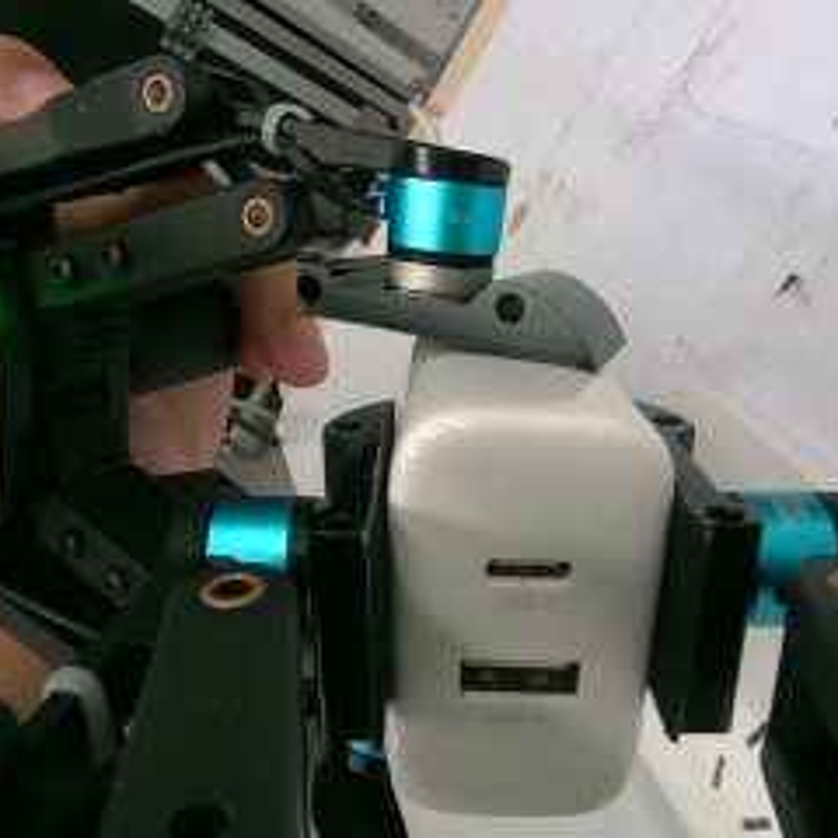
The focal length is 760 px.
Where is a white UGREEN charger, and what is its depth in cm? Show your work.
Location: (532, 466)
Edge pixels: (391, 569), (654, 605)
Size in pixels = √((654 − 391)² + (605 − 569)²) = 265 px
True size ≈ 2.9 cm
Depth = focal length × true size / size in pixels = 760 × 2.9 / 265 = 8.3 cm
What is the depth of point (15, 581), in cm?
13.3
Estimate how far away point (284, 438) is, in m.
0.544
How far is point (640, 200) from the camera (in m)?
0.314
